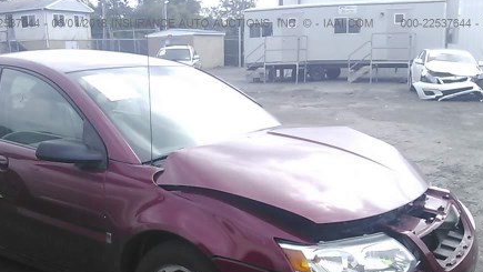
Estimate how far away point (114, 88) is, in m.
3.711
